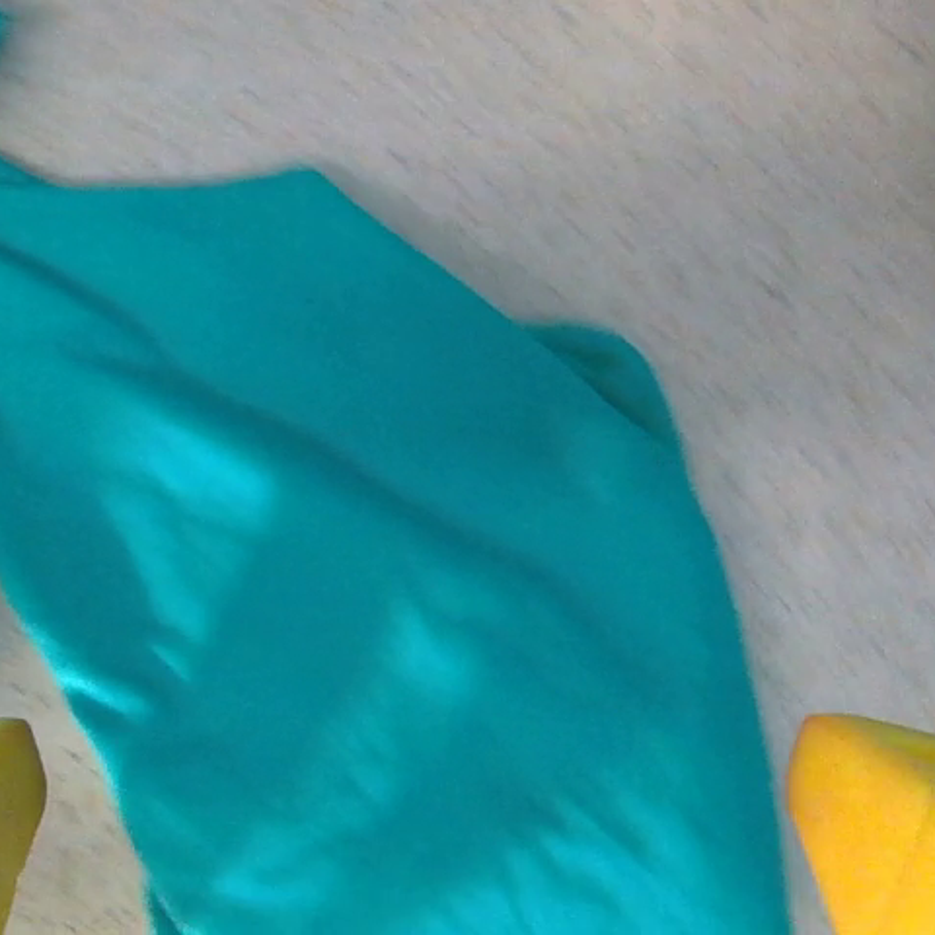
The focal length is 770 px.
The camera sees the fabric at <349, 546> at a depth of 260 mm.
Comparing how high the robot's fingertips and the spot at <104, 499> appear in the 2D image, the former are lower.
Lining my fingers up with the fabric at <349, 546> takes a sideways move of 20 mm to the left.
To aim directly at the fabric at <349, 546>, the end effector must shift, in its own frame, down.
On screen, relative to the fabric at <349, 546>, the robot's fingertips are lower.
